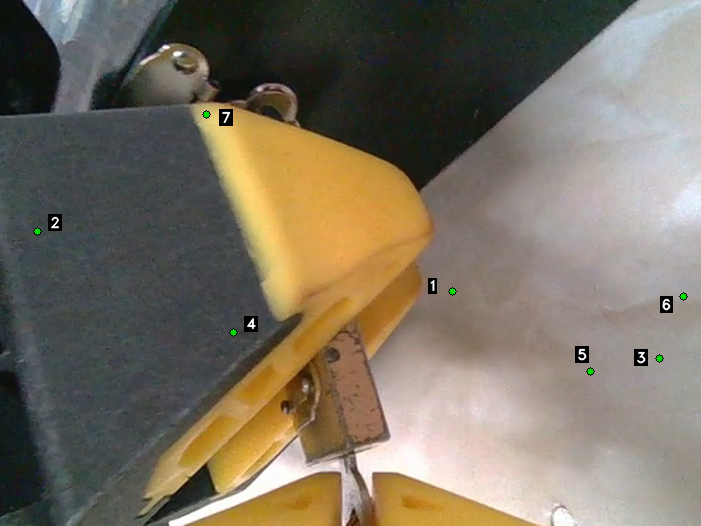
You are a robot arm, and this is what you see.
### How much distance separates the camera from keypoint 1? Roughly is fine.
15 cm

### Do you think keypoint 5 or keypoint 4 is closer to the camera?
Keypoint 4

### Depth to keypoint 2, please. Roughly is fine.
7 cm

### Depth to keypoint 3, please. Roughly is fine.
11 cm

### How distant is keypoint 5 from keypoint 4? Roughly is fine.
8 cm

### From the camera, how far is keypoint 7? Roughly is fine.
9 cm

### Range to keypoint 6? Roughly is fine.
10 cm

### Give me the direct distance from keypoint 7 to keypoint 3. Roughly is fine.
9 cm

